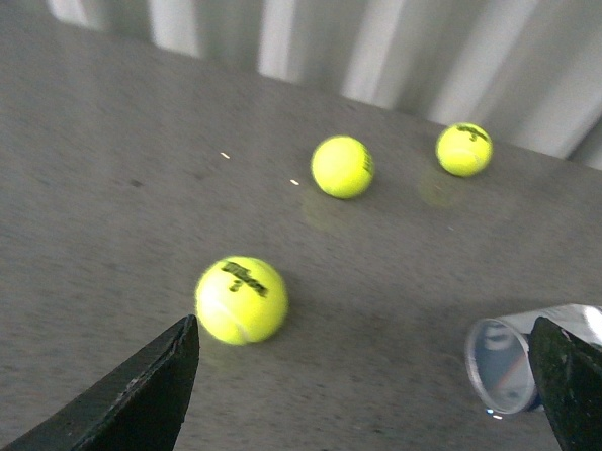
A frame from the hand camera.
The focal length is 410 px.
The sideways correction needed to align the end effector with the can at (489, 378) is 5 inches right.
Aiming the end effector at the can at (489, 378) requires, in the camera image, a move down.
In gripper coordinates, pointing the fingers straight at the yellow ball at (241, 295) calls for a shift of 3 inches left and 4 inches down.
